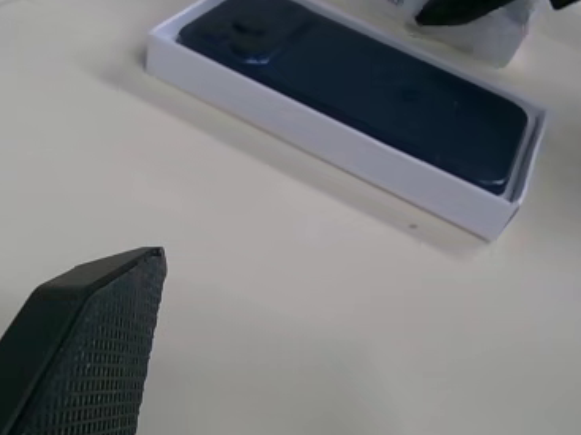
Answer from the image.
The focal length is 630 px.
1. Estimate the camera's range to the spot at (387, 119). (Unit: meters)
0.260
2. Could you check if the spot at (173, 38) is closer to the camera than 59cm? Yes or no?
yes
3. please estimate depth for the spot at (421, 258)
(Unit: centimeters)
23.5
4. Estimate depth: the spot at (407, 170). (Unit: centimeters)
24.8
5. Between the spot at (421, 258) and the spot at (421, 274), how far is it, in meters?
0.008
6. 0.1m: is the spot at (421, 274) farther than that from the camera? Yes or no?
yes
